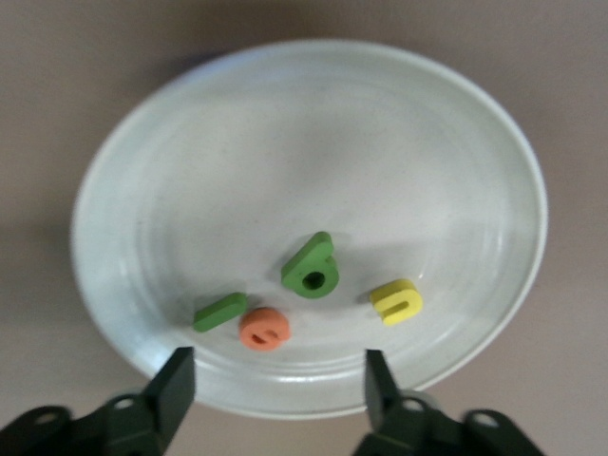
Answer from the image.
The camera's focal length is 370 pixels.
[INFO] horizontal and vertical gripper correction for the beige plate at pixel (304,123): 0.010 m to the right and 0.103 m up
